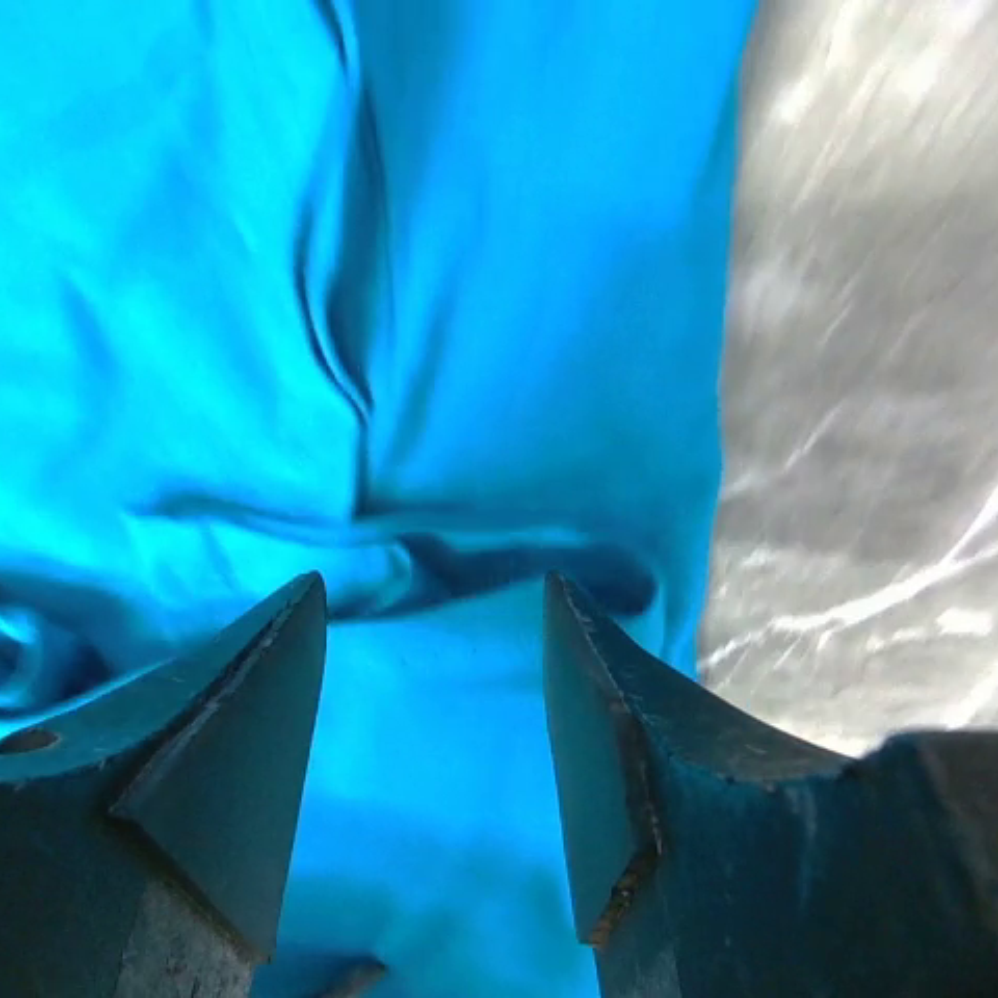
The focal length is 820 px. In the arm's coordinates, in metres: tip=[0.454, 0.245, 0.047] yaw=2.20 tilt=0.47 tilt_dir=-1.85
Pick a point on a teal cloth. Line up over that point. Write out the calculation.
Teal cloth: pixel (181, 306)
Going straight down, the gripper lands at: (465, 534)
Error right in the picture ≈ -0.058 m
Error up in the picture ≈ 0.043 m
Picture right, in the arm's axes = (cos(yaw), sin(yaw)) = (cos(2.20), sin(2.20)) = (-0.589, 0.808)
Picture up, in the arm's axes = (-sin(yaw), cos(yaw)) = (-0.808, -0.589)
Move = error right * picture right + error up * picture up = -0.058 * (-0.589, 0.808) + 0.043 * (-0.808, -0.589) = (-0.001, -0.072) m
New position = tip + move = (0.454, 0.245) + (-0.001, -0.072) = (0.453, 0.173) m
Length of the move = sqrt((-0.001)^2 + (-0.072)^2) = 0.072 m
Lined up before the move (within 0.02 m)? 0.072 >= 0.02, so no
